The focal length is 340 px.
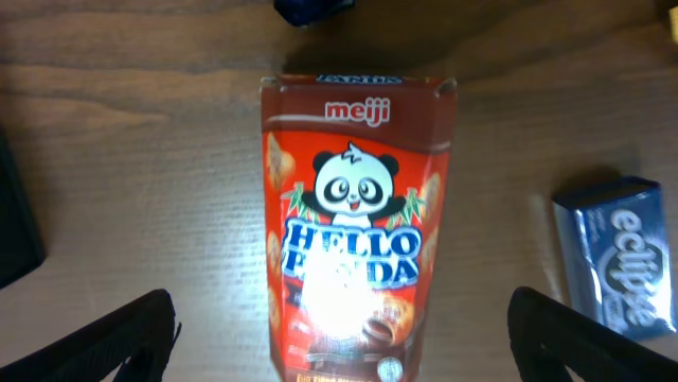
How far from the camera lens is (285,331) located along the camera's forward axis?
154mm

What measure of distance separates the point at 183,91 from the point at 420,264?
0.14 metres

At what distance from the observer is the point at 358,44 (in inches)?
6.24

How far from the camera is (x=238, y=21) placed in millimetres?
158

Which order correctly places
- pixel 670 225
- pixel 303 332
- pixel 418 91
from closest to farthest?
1. pixel 418 91
2. pixel 303 332
3. pixel 670 225

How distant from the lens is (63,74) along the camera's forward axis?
0.17 metres

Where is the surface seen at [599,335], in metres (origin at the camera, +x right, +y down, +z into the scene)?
(0.052, 0.029, 0.067)

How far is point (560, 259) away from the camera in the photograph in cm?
18.3

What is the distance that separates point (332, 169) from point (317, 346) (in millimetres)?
81

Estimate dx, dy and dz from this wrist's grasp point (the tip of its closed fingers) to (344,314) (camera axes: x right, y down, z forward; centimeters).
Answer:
(0.4, 1.9, 5.3)

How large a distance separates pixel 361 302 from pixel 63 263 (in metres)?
0.17

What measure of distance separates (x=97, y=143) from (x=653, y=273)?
27.4cm

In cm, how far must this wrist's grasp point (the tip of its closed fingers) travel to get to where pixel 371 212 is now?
5.0

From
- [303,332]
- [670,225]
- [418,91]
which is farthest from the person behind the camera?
[670,225]

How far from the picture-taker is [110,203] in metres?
0.18

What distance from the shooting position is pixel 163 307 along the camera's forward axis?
0.302ft

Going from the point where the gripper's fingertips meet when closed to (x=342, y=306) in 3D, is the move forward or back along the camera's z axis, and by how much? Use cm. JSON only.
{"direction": "forward", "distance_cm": 5.2}

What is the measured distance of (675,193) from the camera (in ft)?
0.56

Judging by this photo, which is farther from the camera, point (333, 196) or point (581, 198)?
point (581, 198)

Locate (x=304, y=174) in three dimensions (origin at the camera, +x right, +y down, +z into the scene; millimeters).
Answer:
(-12, -6, 134)

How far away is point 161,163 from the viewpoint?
0.580ft

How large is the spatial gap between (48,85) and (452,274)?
229 mm

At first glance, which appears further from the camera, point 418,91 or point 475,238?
point 475,238

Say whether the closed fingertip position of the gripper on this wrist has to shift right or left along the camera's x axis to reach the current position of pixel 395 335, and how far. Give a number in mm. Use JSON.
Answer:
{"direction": "right", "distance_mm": 26}

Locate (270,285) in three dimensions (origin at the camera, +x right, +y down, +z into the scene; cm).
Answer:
(-3.1, 4.6, 16.3)

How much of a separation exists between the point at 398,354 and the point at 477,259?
2.68 inches
